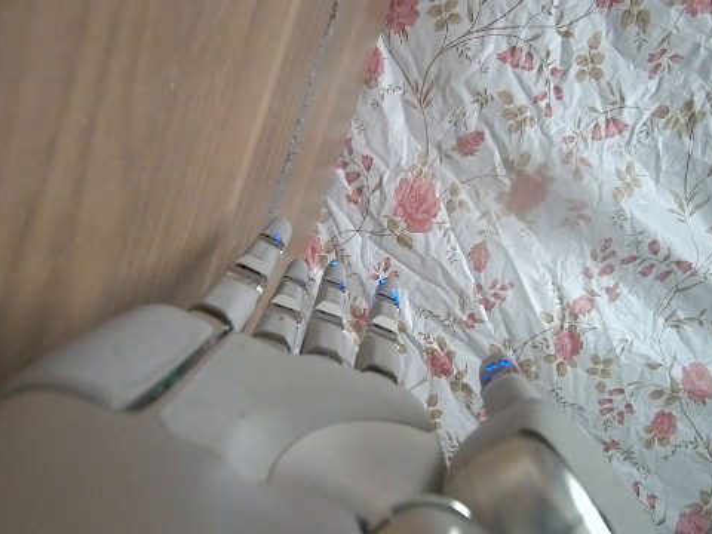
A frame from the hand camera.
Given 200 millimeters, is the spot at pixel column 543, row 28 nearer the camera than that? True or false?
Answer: False.
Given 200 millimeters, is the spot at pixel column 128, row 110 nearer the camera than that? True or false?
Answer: True.
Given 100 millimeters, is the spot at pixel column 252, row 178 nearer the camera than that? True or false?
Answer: False.
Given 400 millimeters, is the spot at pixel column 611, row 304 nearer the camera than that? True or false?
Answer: False.
